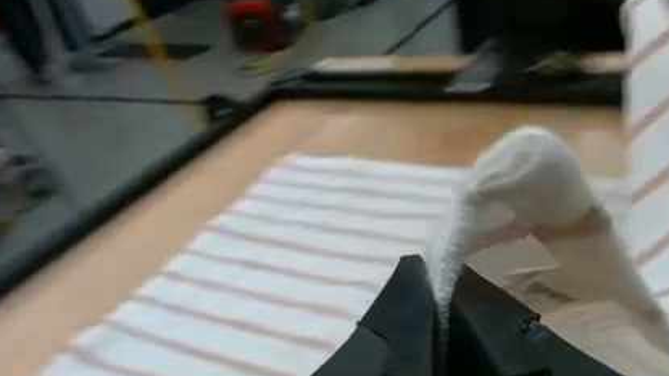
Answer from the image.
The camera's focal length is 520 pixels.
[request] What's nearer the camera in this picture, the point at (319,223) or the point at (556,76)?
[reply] The point at (319,223).
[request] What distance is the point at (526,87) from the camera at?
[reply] 62.5 centimetres.
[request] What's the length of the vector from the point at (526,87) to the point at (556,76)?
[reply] 4.7 centimetres.
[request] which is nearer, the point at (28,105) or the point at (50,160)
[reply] The point at (50,160).
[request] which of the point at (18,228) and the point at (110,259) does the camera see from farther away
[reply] The point at (18,228).
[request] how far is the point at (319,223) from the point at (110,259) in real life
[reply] 20.9 centimetres.
